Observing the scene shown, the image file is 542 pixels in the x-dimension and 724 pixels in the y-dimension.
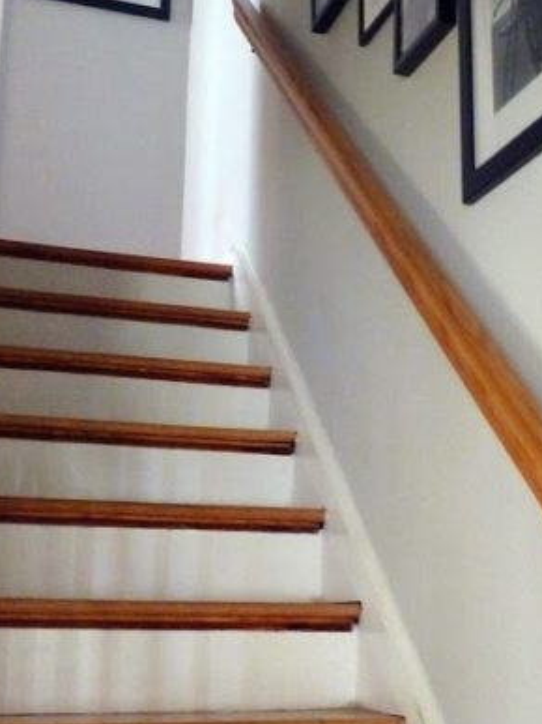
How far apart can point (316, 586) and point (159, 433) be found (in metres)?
0.48

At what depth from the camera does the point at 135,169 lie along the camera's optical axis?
15.3 feet

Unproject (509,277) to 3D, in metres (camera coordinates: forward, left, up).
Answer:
(1.66, -0.35, 0.12)

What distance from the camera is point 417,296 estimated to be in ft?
5.63

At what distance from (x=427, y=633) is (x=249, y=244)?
1.73 meters

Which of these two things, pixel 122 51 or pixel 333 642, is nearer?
pixel 333 642

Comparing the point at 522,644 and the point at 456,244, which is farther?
the point at 456,244

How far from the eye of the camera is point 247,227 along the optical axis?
11.2 feet

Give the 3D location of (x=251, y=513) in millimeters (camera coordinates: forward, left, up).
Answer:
(2315, 39, -310)

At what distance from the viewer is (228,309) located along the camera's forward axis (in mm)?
3224

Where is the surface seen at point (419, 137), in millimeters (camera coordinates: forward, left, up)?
(2088, -275, 414)

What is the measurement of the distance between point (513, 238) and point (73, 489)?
119 centimetres

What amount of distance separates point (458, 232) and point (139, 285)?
1.53 metres

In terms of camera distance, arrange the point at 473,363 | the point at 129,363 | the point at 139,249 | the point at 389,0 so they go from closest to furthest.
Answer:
the point at 473,363 < the point at 389,0 < the point at 129,363 < the point at 139,249

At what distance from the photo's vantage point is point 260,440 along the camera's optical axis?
2.57 metres

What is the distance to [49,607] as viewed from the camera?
198 centimetres

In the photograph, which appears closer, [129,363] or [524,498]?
[524,498]

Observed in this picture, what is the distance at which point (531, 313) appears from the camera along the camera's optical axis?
158cm

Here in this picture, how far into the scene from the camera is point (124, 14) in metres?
4.78

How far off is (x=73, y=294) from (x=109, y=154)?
1.72 metres

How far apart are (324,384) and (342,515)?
0.37 meters

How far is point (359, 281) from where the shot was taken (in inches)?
92.1

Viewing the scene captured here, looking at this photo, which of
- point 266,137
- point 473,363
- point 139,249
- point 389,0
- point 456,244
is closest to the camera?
point 473,363
